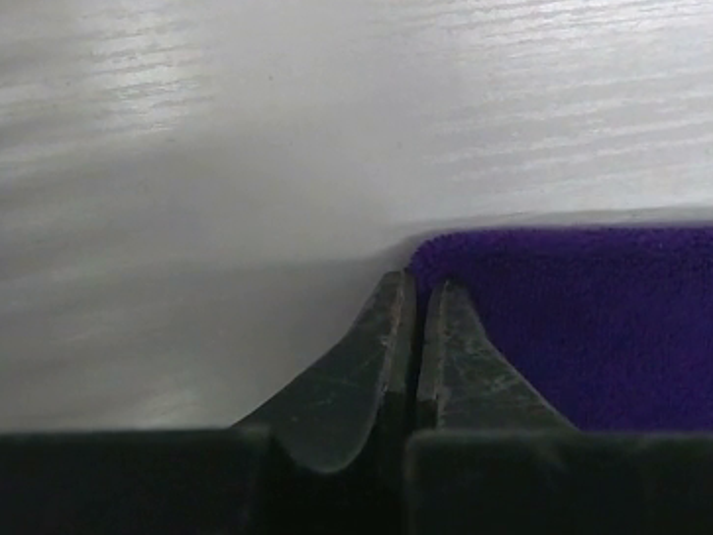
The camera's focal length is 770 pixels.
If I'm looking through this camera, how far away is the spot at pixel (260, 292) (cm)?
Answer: Maybe 14.4 centimeters.
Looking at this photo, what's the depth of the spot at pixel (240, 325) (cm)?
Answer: The camera is 14.6 centimeters from the spot at pixel (240, 325).
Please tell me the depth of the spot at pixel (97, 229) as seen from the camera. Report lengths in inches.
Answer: 5.4 inches from the camera.
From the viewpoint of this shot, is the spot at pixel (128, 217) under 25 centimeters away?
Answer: yes
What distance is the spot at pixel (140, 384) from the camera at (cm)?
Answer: Close to 14.8 centimeters.
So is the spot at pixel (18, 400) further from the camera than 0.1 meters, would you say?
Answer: yes
